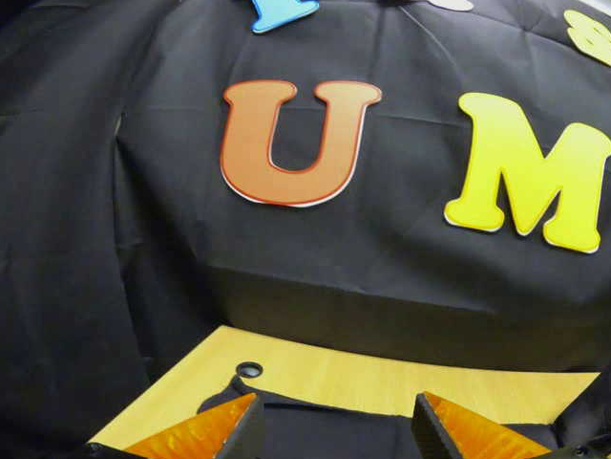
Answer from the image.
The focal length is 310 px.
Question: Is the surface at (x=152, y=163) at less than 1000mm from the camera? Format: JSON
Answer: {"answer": true}

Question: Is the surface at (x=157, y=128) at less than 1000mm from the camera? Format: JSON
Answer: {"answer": true}

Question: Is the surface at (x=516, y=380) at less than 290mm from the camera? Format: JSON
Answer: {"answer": false}

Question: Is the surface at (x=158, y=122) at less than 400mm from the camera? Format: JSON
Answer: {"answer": false}

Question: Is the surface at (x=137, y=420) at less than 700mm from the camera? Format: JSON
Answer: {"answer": true}

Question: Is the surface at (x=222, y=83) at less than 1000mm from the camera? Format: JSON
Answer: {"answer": true}

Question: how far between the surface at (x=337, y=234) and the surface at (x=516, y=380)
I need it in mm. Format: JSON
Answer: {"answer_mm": 548}

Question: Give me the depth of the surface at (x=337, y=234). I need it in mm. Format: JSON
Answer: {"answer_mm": 555}

